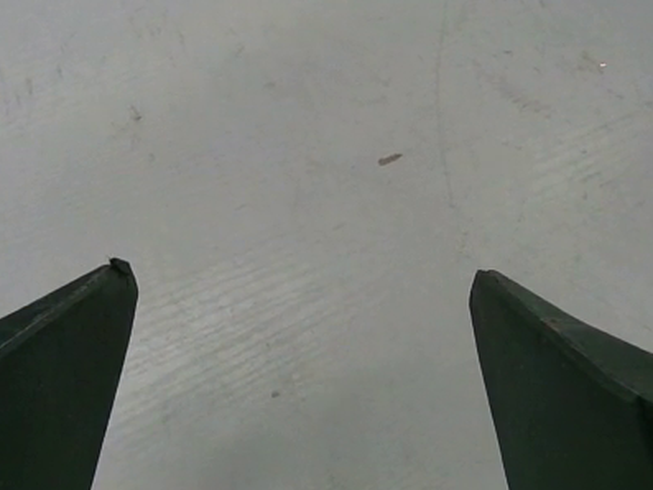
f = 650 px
Camera-to-point [236, 27] range?
A. 0.320 m B. 0.216 m
A. 0.320 m
Camera-to-point [288, 209] range?
A. 0.497 m B. 0.304 m
B. 0.304 m
Camera-to-point [504, 199] range?
A. 0.151 m B. 0.317 m C. 0.219 m D. 0.459 m
B. 0.317 m
Camera-to-point [51, 395] range?
A. 0.108 m B. 0.237 m C. 0.521 m
A. 0.108 m
